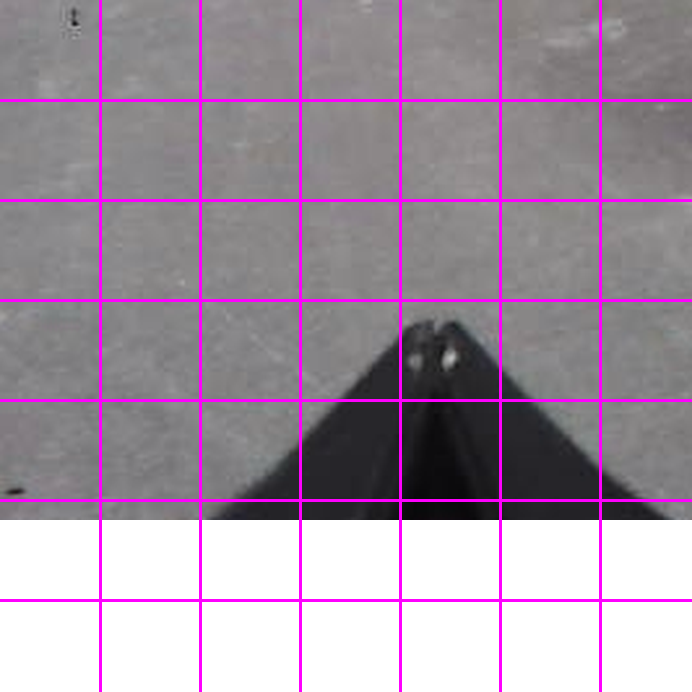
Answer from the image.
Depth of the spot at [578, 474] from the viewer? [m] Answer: 0.096 m
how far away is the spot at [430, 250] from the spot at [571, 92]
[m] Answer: 0.098 m
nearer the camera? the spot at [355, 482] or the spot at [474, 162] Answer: The spot at [355, 482]
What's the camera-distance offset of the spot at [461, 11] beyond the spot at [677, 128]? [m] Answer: 0.076 m
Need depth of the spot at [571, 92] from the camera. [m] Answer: 0.398 m
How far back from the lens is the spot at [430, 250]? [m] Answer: 0.337 m
